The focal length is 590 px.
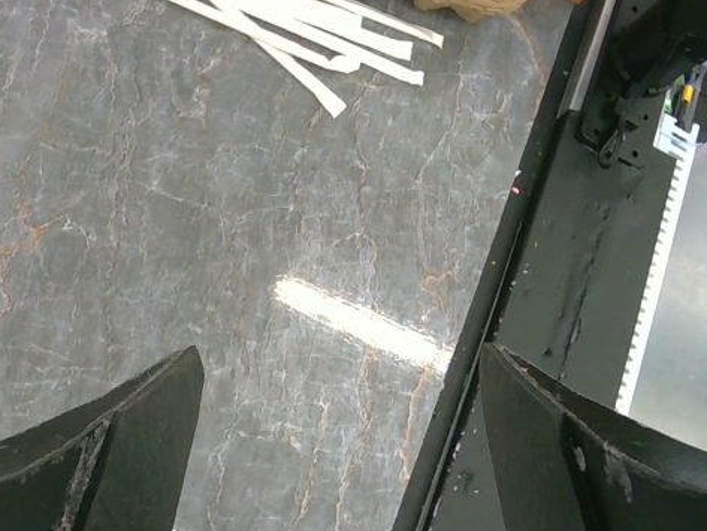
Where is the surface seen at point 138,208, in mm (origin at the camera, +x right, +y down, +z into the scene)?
(-147, -39, 398)

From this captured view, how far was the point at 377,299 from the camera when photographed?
1.408 feet

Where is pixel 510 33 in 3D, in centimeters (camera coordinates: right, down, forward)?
(13.6, -20.1, 51.6)

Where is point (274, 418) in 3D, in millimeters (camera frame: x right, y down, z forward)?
(-53, 103, 391)

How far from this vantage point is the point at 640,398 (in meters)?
0.467

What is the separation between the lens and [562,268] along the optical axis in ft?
1.558

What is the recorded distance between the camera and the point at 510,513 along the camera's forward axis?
0.121 m

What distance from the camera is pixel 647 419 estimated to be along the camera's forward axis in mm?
464

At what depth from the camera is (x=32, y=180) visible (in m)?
0.384

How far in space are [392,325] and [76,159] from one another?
247 millimetres

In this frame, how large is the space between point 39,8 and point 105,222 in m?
0.162

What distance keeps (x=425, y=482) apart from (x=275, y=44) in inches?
13.40

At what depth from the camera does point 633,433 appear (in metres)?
0.089

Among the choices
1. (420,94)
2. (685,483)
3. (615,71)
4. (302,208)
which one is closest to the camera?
(685,483)

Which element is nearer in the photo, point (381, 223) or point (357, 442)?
point (357, 442)

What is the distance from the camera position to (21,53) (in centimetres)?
40.1

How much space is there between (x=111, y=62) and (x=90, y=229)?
0.407 ft

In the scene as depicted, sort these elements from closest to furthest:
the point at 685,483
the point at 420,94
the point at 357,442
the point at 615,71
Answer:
the point at 685,483 < the point at 357,442 < the point at 420,94 < the point at 615,71

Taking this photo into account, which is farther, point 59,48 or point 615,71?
point 615,71

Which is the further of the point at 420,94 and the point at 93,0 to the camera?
the point at 420,94

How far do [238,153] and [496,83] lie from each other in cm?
22.9

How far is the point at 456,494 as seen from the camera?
41.1 cm

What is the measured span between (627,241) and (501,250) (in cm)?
11.5
